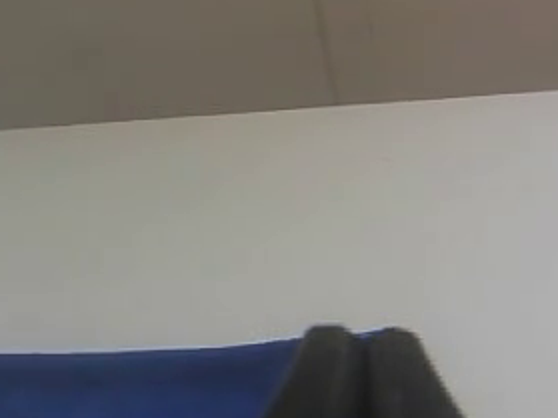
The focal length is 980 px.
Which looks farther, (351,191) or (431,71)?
(431,71)

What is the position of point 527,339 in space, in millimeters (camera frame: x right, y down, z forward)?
(128, 67, 506)

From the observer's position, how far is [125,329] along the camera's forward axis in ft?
1.948

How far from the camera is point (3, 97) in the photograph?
967 mm

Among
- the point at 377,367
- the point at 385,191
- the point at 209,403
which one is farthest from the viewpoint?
the point at 385,191

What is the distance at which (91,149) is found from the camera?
0.815 metres

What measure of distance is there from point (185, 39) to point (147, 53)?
0.133 ft

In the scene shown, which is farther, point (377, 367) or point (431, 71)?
point (431, 71)

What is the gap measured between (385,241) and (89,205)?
24.0 cm

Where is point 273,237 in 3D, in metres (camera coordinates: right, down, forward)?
(-0.004, 0.018, 0.641)

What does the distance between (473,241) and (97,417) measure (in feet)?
0.772

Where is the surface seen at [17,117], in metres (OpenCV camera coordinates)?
(-0.252, -0.090, 0.977)

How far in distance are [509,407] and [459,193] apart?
0.198 metres

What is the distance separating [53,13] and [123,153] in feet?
0.630

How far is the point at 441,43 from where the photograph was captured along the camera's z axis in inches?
33.10

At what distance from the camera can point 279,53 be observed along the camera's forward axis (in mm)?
878

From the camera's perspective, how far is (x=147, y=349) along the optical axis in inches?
22.52

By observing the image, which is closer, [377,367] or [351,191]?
[377,367]

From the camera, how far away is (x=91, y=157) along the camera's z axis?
80.4 centimetres

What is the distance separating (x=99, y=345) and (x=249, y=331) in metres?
0.089

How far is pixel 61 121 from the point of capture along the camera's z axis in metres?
0.968

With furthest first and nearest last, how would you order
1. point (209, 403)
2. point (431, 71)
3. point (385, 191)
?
point (431, 71), point (385, 191), point (209, 403)

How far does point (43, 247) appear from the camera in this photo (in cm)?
69.7
